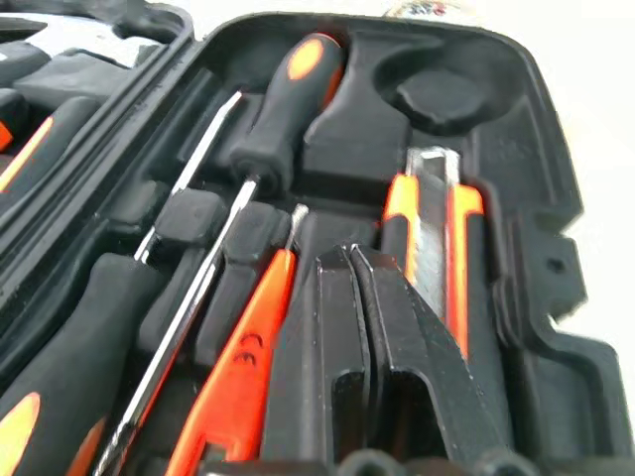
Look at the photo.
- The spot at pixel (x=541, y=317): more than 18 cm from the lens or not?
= no
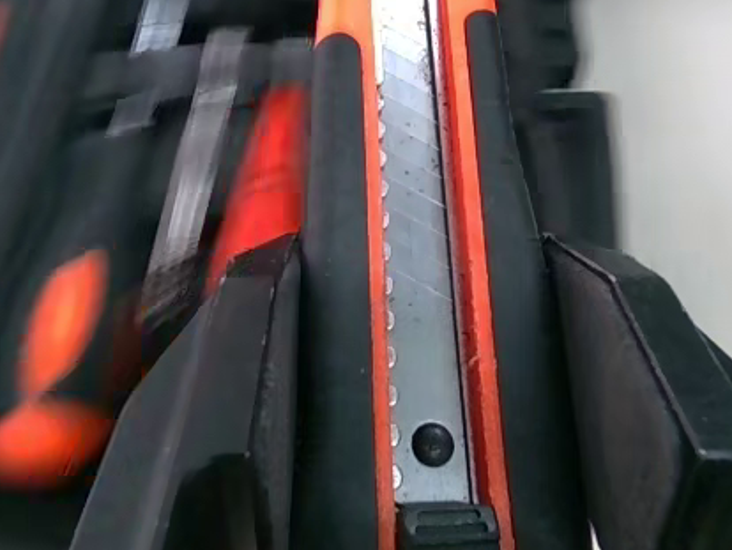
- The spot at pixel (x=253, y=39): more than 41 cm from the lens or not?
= no
